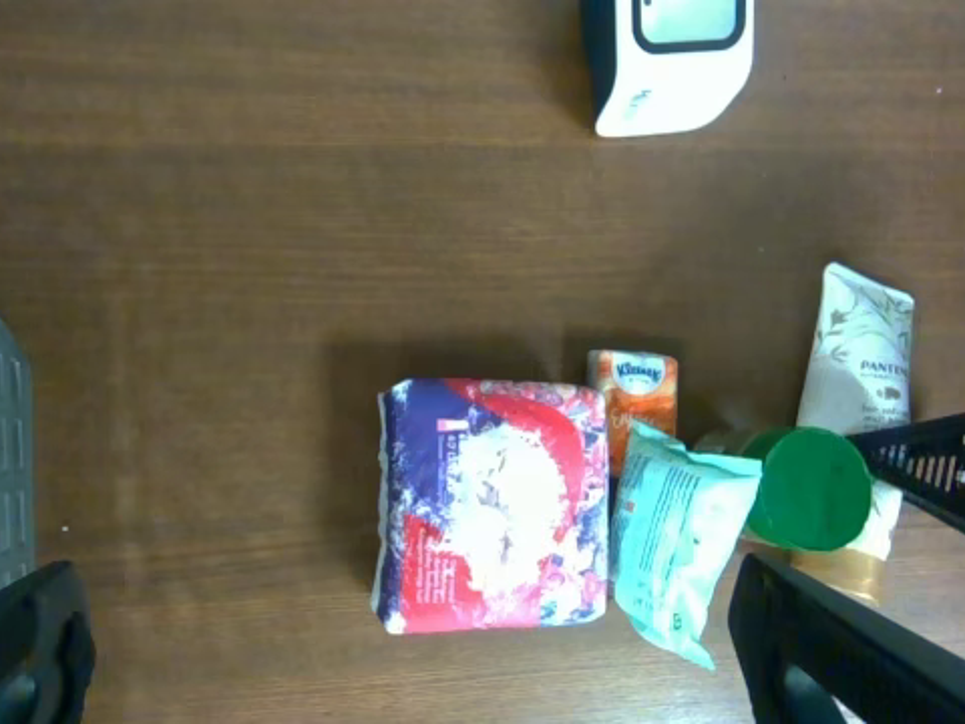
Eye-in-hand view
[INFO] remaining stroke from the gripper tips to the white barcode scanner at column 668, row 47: 36.1 cm.
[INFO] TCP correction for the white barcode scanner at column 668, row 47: Right by 15.1 cm, up by 7.1 cm.
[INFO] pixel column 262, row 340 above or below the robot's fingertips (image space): Above.
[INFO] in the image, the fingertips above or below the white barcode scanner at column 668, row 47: Below.
